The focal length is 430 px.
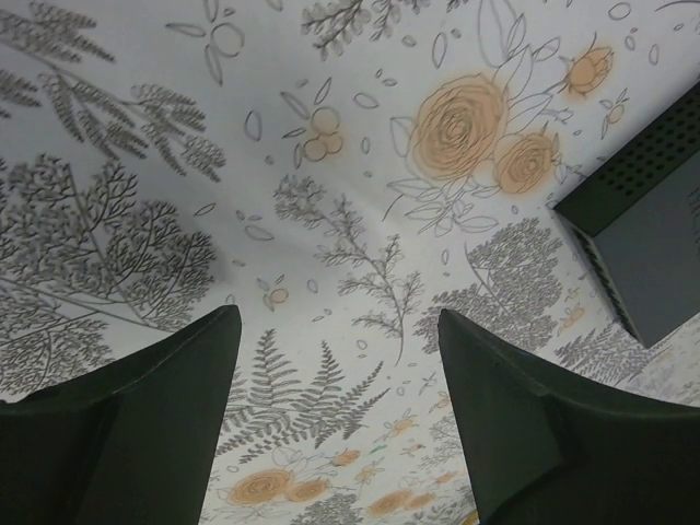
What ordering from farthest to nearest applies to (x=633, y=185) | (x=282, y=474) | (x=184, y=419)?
(x=282, y=474) > (x=633, y=185) > (x=184, y=419)

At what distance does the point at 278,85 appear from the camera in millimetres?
124

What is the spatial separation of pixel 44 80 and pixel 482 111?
134mm

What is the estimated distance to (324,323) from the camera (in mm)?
193

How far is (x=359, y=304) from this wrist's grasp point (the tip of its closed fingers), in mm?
45

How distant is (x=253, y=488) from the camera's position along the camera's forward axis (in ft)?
0.867

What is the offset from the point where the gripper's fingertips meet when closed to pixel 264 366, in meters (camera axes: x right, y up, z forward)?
(-0.034, -0.028, 0.048)

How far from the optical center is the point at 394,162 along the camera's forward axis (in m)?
0.154

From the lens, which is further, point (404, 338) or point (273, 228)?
point (404, 338)

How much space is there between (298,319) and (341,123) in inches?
3.41

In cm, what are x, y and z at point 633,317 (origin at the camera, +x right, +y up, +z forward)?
(16.8, -2.9, 24.4)

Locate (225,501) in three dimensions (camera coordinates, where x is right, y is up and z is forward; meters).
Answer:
(-0.071, -0.145, 0.262)

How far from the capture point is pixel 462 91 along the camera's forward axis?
5.73 inches

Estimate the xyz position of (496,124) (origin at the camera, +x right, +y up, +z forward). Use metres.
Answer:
(0.058, 0.053, 0.159)

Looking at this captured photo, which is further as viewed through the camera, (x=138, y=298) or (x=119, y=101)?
(x=138, y=298)

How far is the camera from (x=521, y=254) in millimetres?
213

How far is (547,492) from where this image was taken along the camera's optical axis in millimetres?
72

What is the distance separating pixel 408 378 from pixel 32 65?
0.216 metres

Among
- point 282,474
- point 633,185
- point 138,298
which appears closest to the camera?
point 138,298

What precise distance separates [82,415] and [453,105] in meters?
0.139

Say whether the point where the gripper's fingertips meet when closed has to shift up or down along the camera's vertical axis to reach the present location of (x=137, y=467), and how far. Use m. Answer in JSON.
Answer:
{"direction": "down", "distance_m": 0.019}

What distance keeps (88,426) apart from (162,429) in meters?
0.027

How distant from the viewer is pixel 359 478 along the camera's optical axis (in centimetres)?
30.9

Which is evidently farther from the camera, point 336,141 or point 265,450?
point 265,450

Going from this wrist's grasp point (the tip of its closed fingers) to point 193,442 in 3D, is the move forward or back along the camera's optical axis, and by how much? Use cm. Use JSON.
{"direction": "back", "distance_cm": 4.4}

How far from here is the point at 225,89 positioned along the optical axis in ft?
0.392

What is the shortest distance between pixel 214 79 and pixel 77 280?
0.079 meters
